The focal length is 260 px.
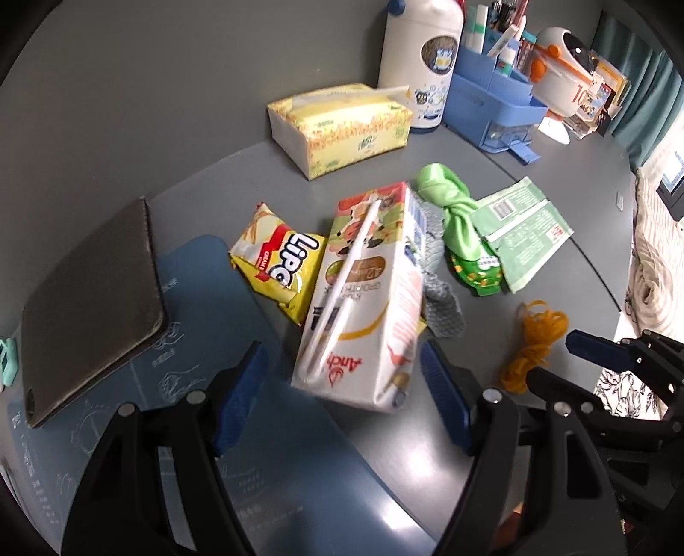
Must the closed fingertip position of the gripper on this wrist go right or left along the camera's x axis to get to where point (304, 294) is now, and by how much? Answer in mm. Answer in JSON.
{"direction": "left", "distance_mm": 23}

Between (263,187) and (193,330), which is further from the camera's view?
(263,187)

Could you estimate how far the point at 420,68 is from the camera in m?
0.197

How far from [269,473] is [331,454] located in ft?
0.125

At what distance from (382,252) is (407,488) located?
0.461ft

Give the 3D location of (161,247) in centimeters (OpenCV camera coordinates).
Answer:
(-15.6, -2.6, 18.7)

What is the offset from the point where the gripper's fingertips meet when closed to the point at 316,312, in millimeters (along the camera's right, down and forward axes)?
(-13, -17, 2)

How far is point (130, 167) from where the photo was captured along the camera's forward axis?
0.169 m

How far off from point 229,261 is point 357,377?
0.128 metres

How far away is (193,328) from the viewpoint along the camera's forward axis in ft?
0.502

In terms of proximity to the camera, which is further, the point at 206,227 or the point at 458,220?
the point at 206,227

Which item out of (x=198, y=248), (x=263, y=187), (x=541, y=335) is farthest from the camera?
(x=263, y=187)

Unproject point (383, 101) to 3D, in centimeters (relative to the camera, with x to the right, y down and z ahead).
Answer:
(4.0, -17.2, 21.2)

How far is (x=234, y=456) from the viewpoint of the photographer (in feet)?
0.385

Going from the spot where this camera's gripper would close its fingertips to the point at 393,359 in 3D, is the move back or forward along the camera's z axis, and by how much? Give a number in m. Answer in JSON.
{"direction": "back", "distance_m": 0.024}

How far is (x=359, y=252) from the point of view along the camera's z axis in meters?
0.135

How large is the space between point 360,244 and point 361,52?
253 millimetres

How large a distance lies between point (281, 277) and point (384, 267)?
0.066 metres

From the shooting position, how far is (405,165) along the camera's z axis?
0.795ft

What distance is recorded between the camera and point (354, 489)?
11.2 centimetres

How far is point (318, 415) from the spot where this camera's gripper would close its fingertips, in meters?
0.046

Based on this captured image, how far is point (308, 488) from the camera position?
11.1cm

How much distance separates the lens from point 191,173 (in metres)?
0.227

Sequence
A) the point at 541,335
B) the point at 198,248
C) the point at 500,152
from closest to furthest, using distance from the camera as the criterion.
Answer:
the point at 541,335, the point at 198,248, the point at 500,152

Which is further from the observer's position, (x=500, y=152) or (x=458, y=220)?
(x=500, y=152)

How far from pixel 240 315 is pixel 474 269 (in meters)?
0.165

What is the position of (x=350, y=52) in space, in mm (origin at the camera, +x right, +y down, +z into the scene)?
(9, -250, 212)
